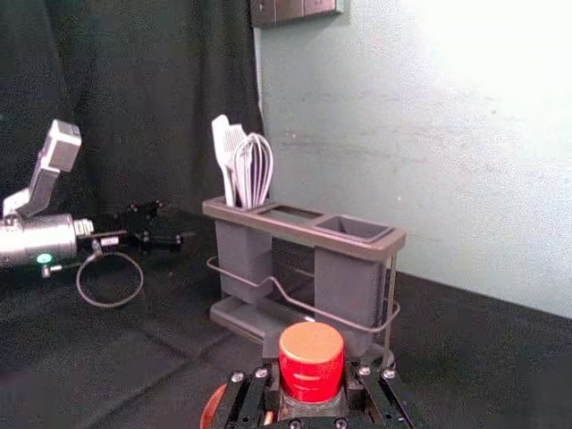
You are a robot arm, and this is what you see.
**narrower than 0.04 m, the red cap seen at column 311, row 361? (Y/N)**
Y

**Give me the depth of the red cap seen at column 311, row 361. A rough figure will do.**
That's 12 cm.

